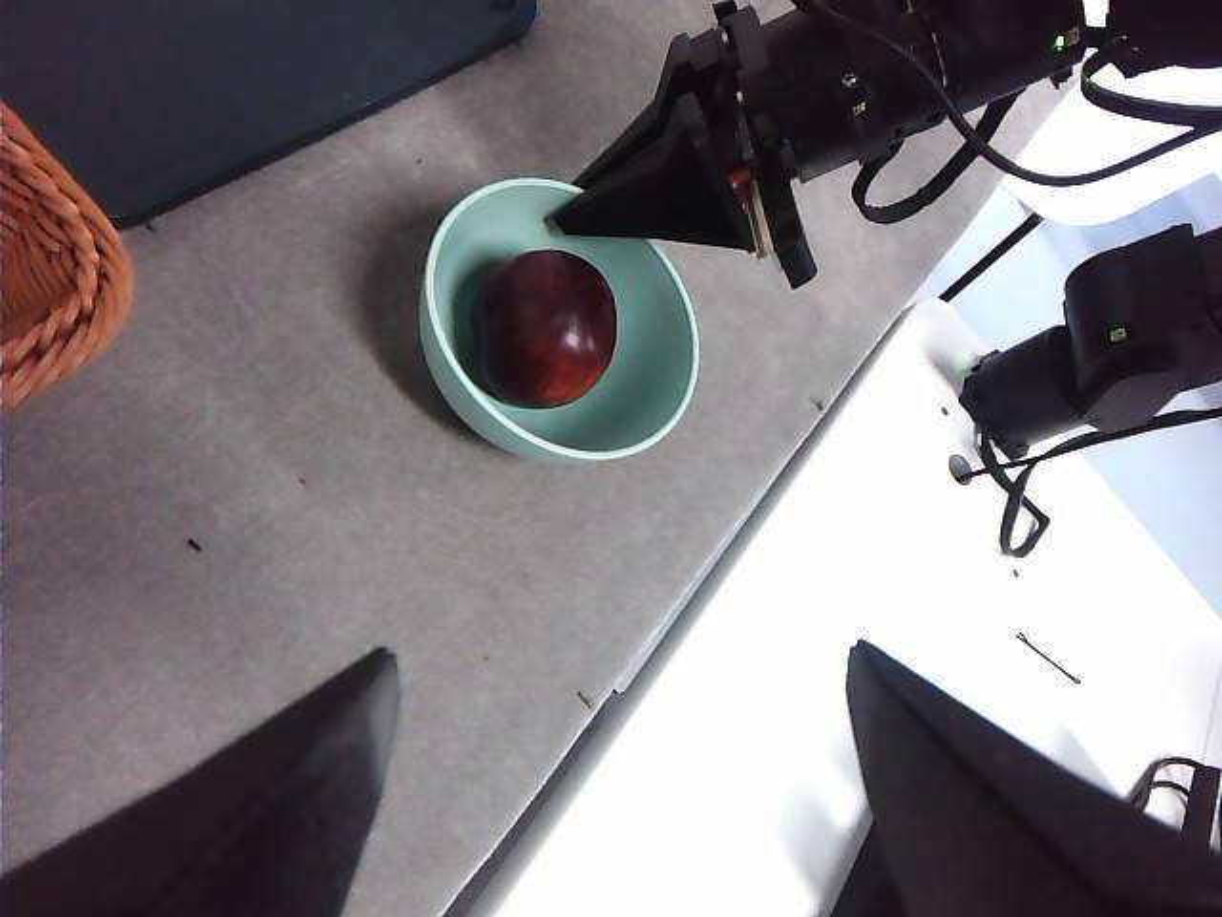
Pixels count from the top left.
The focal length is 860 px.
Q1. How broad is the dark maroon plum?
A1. I'd estimate 5.7 centimetres.

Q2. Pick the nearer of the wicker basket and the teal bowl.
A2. Should be the wicker basket.

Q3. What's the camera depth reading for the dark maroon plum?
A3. Its depth is about 33.7 centimetres.

